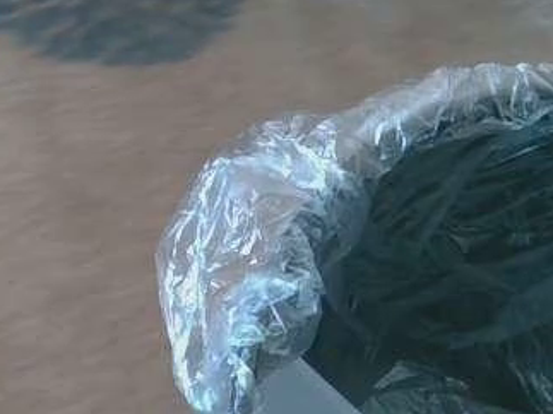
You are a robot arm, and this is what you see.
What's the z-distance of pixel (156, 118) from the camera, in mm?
about 694 mm
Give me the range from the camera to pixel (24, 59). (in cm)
about 68.5 cm
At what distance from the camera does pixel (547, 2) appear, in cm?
about 109.8 cm
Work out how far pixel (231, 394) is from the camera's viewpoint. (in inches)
about 6.4 in
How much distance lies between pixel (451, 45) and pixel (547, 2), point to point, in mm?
about 244 mm
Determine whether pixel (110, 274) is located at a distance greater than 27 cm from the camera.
yes
